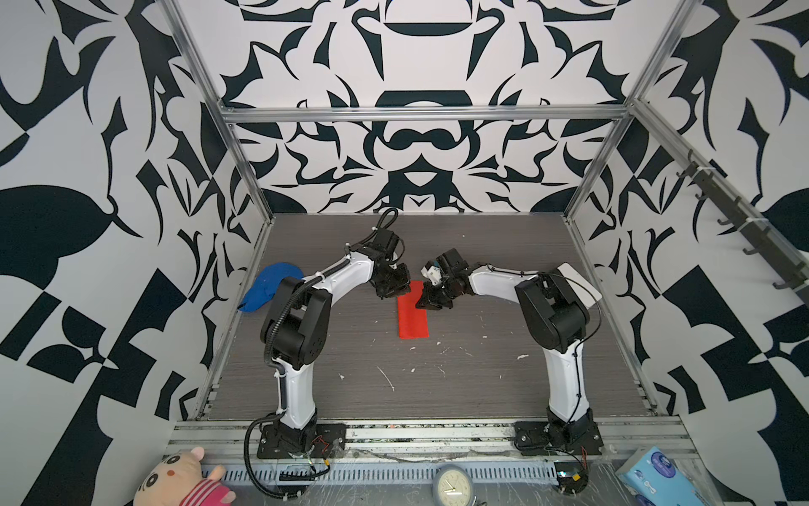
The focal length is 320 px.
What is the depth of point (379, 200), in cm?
124.0
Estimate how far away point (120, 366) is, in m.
0.62
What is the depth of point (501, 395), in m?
0.83
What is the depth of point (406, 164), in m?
1.12
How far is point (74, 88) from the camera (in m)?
0.54
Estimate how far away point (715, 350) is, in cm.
69.7
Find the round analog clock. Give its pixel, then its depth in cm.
(453, 484), 66.3 cm
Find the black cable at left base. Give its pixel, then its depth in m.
(244, 444), 0.702 m
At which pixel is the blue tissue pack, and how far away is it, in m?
(650, 477), 0.664 m
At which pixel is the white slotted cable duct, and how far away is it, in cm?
(361, 472), 71.5 cm
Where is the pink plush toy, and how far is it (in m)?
(181, 478), 0.643 m
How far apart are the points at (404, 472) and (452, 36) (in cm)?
105.1
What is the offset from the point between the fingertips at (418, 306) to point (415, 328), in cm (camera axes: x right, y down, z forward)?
-1.0, 5.8, -4.4
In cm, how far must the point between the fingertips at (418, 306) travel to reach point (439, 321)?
8.1
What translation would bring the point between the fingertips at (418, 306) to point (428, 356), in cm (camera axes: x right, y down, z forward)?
2.5, 12.4, -9.3
